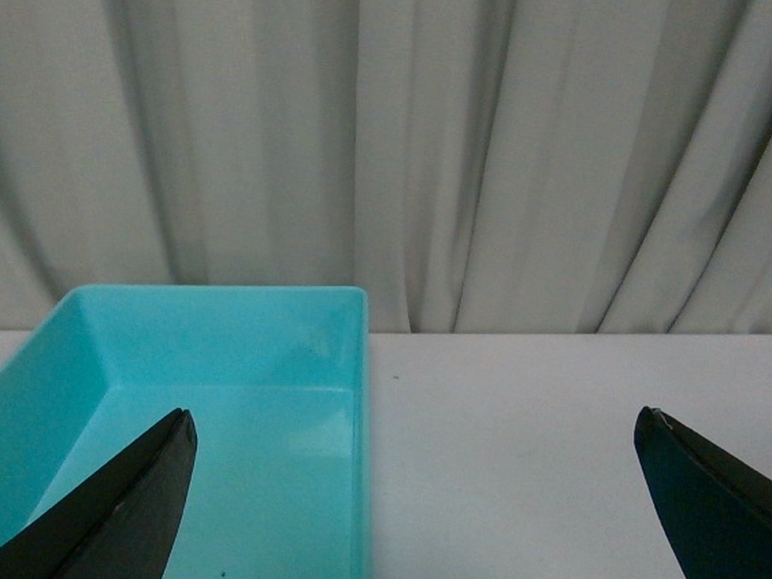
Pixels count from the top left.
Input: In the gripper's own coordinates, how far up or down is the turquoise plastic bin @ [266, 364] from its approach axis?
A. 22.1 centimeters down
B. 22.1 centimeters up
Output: A
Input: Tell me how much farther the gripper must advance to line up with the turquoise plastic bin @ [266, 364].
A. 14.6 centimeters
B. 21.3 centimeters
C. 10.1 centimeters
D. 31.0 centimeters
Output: D
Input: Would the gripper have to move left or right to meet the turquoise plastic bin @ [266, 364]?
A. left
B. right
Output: A
